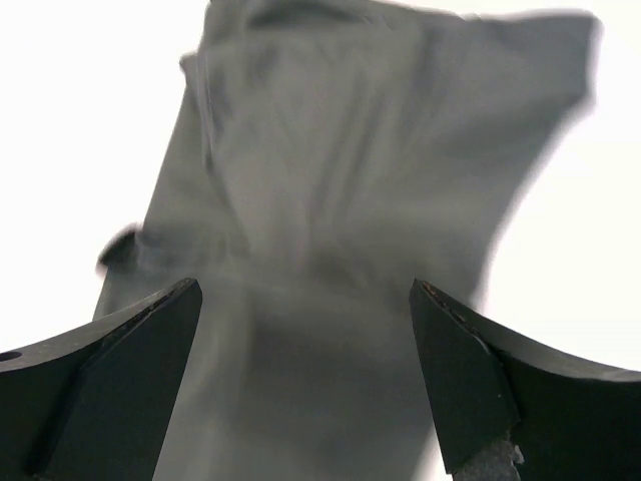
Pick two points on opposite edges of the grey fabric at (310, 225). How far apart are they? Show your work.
True size ≈ 19.6 cm
Edges: (161, 172), (475, 284)
Apparent size = √((475 - 161)² + (284 - 172)²) = 333 px
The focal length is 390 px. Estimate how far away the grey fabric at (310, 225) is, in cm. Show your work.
Depth = focal length × true size / apparent size = 390 × 19.6 / 333 = 23.0 cm
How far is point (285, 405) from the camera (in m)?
0.225
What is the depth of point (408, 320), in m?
0.216
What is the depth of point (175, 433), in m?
0.235
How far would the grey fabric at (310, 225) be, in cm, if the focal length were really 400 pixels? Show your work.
Depth = focal length × true size / apparent size = 400 × 19.6 / 333 = 23.5 cm
